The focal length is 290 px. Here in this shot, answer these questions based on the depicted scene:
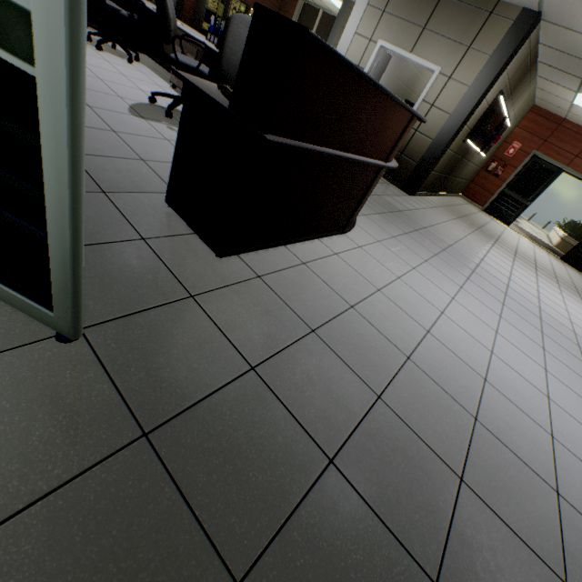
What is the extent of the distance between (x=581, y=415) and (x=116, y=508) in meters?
3.26

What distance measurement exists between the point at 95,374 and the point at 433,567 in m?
1.39

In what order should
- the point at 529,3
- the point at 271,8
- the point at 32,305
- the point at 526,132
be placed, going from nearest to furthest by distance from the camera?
the point at 32,305 → the point at 529,3 → the point at 526,132 → the point at 271,8

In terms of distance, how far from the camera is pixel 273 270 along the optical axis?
6.59 ft

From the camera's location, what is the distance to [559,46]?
17.5 feet

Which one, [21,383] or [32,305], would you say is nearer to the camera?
[21,383]

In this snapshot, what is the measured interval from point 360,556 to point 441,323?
6.46 feet

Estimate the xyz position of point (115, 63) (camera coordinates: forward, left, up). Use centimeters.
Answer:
(429, 258, 335)

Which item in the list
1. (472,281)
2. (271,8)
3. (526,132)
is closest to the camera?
(472,281)

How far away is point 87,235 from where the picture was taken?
1.52 m

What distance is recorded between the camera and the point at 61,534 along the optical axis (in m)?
0.73

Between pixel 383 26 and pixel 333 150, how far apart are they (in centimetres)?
645

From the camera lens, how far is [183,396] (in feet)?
3.65

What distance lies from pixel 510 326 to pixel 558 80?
290 inches

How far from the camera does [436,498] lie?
1.25 metres

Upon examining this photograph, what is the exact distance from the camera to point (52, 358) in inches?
40.0

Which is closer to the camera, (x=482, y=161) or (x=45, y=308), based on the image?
(x=45, y=308)

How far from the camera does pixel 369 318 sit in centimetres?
208

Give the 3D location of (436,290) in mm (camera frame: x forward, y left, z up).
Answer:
(3016, -1503, 5)

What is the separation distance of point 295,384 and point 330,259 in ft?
4.51

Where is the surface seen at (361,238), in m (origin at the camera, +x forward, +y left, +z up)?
(3.21, -0.78, 0.58)

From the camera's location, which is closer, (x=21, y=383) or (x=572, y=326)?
(x=21, y=383)

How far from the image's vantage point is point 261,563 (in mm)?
851
